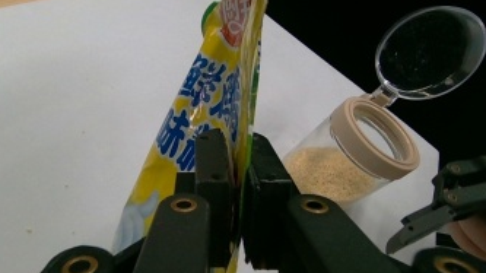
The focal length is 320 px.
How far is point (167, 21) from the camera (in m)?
0.404
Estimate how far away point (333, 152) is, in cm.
27.0
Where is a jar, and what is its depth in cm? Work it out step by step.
Position in the image: (356, 154)
Opposite edges: (325, 119), (373, 190)
Apparent size = sqrt((373 - 325)^2 + (190 - 119)^2) = 86 px
True size: about 7.4 cm
Depth = focal length * true size / apparent size = 320 * 7.4 / 86 = 27.5 cm
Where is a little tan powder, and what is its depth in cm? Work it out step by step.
Position in the image: (324, 172)
Opposite edges: (297, 152), (354, 199)
Apparent size = sqrt((354 - 297)^2 + (199 - 152)^2) = 74 px
True size: about 6.7 cm
Depth = focal length * true size / apparent size = 320 * 6.7 / 74 = 29.0 cm
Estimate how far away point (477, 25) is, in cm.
25.0
